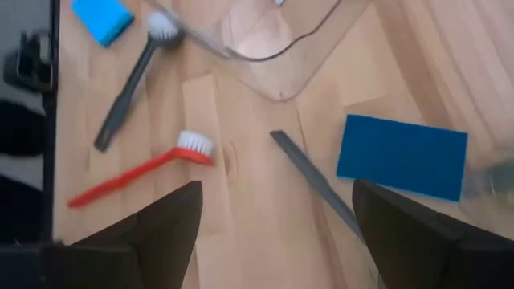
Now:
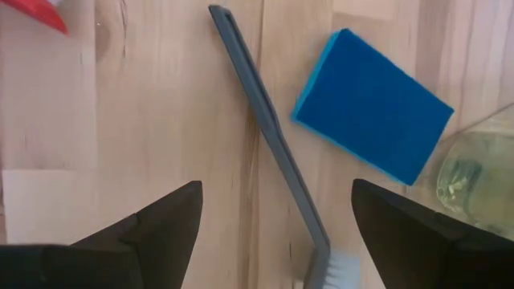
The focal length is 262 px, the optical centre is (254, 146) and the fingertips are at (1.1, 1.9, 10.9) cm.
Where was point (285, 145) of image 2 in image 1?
[335, 194]
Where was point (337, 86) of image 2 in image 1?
[359, 147]
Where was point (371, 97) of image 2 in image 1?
[388, 147]
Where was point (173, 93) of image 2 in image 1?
[263, 182]
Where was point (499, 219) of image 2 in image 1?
out of view
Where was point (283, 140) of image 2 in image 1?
[333, 192]
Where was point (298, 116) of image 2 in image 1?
[338, 173]
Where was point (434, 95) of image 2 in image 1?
[443, 129]
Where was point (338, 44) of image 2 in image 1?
[349, 124]
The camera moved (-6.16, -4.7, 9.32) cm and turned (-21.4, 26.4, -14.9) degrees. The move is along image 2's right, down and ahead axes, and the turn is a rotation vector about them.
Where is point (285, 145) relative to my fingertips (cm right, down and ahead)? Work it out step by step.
In image 1: (335, 194)
Lens distortion: small
Without the rotation = (335, 194) rotated by (21.4, -26.4, 14.9) degrees = (210, 97)
Shift in x = 210 - 285 = -75 px
Pixels from centre = 210 - 254 = -44 px
Depth = (focal length · move right - pixels from centre · move ahead) / shift = (262 · (-6.16) - (-44) · 9.32) / (-75) = (-1613.92 - (-410.08)) / (-75) = -1203.84 / (-75) = 16.1 cm
Right of the camera = (x - centre x) · depth / focal length = (285 - 254) · 16.1 / 262 = 1.9 cm
Down from the camera = (y - centre y) · depth / focal length = (145 - 146) · 16.1 / 262 = -0.1 cm
Offset = (right, down, depth) - fingertips = (1.9, -0.1, 16.1) - (1.1, 1.9, 10.9) = (0.8, -2.0, 5.2) cm
Between the fingers? no
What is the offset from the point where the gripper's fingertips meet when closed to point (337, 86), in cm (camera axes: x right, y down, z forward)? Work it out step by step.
In image 1: (359, 147)
Lens distortion: small
Without the rotation = (359, 147) rotated by (21.4, -26.4, 14.9) degrees = (245, 59)
Shift in x = 245 - 337 = -92 px
Pixels from centre = 245 - 254 = -9 px
Depth = (focal length · move right - pixels from centre · move ahead) / shift = (262 · (-6.16) - (-9) · 9.32) / (-92) = (-1613.92 - (-83.88)) / (-92) = -1530.04 / (-92) = 16.6 cm
Right of the camera = (x - centre x) · depth / focal length = (337 - 254) · 16.6 / 262 = 5.3 cm
Down from the camera = (y - centre y) · depth / focal length = (86 - 146) · 16.6 / 262 = -3.8 cm
Offset = (right, down, depth) - fingertips = (5.3, -3.8, 16.6) - (1.1, 1.9, 10.9) = (4.2, -5.7, 5.7) cm
Between the fingers? no
